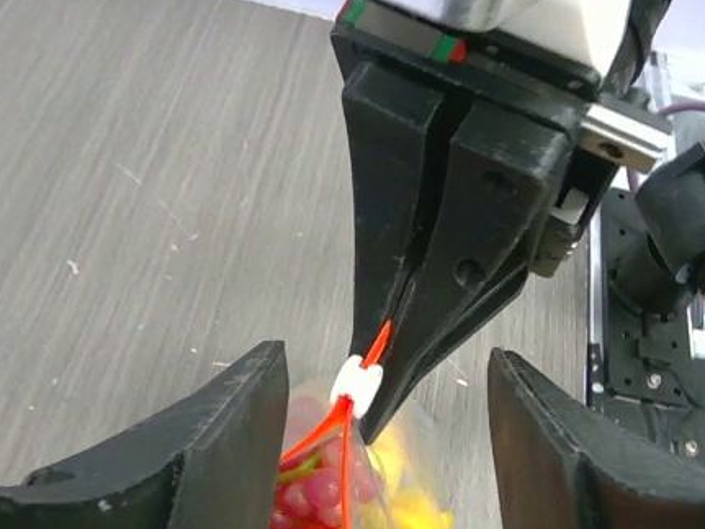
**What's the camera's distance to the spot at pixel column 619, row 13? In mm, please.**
136

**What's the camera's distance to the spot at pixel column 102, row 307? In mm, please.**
472

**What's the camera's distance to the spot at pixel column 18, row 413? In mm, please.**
427

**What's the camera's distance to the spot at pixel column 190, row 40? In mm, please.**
622

